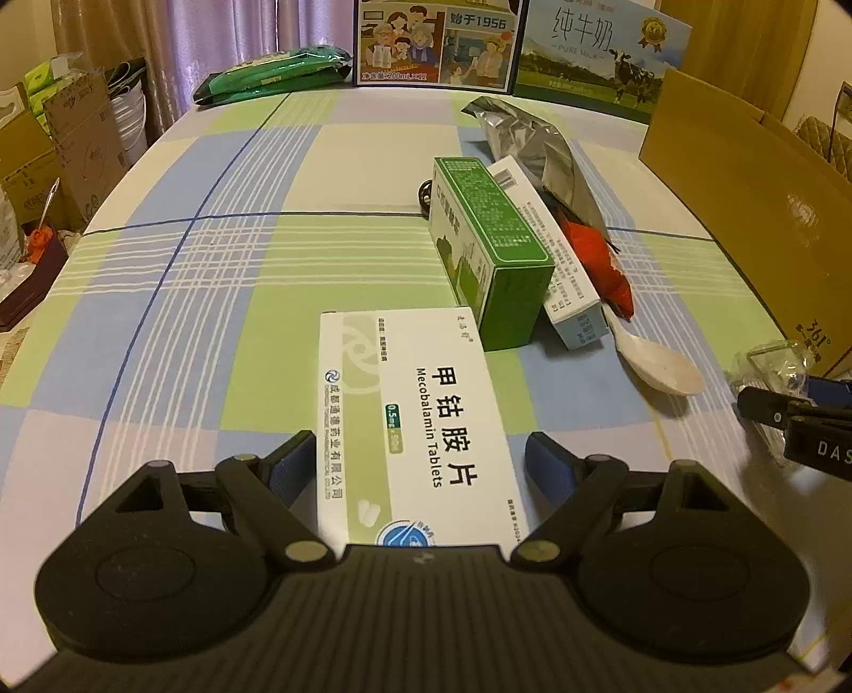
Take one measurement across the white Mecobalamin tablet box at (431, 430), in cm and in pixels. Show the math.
True size ≈ 6.9 cm
Edges: (319, 434), (503, 428)
Size in pixels = sqrt((503 - 319)^2 + (434 - 428)^2) = 184 px
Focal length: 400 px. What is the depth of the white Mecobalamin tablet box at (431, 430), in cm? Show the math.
Distance = focal length * true size / size in pixels = 400 * 6.9 / 184 = 15.0 cm
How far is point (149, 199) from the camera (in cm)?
28.0
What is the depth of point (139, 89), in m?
0.896
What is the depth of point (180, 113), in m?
1.121
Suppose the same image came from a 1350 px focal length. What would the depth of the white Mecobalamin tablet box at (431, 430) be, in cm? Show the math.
Distance = focal length * true size / size in pixels = 1350 * 6.9 / 184 = 50.6 cm
